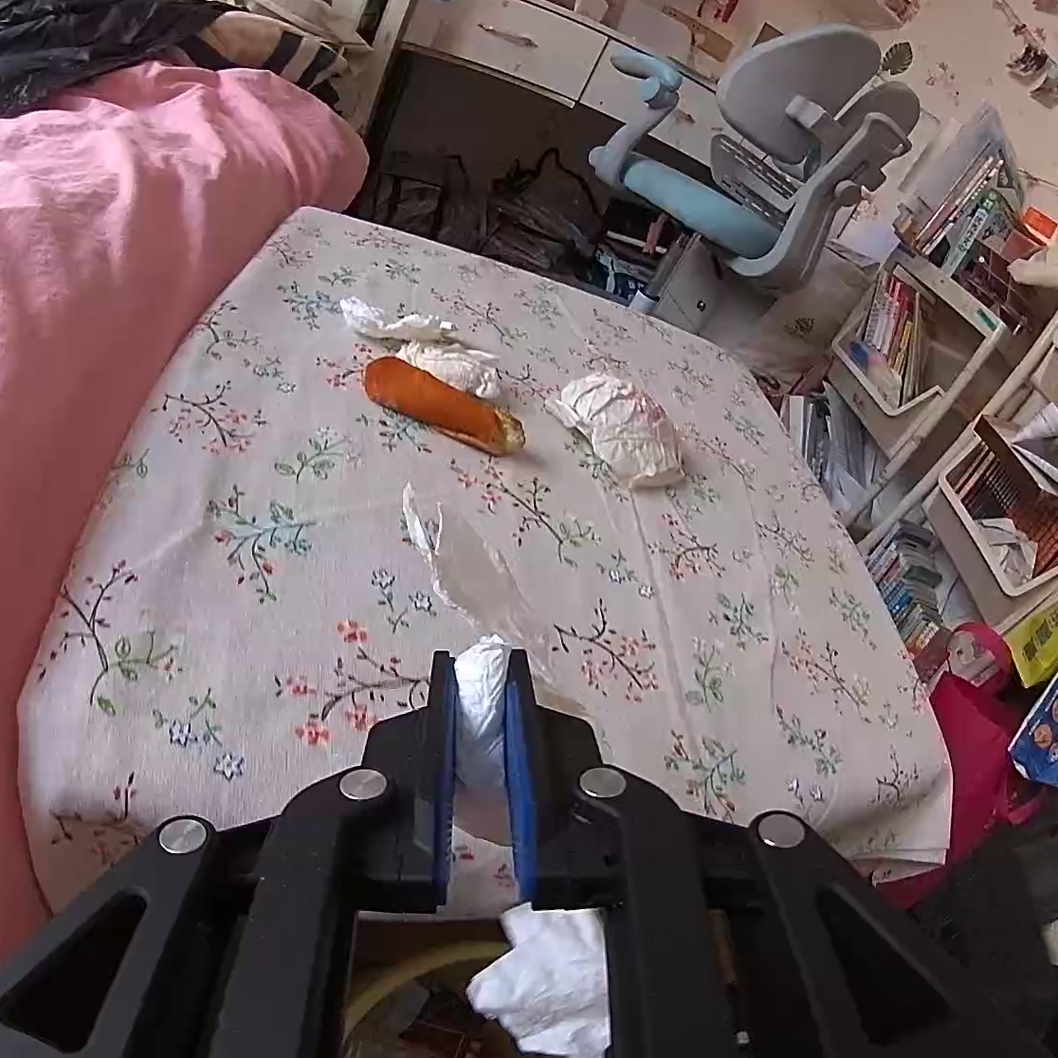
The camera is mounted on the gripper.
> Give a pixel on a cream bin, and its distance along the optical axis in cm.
(380, 978), 25.8 cm
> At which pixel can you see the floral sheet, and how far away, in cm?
(710, 628), 28.8 cm
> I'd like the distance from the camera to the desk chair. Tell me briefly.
About 76.7 cm from the camera.
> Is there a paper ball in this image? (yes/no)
Yes.
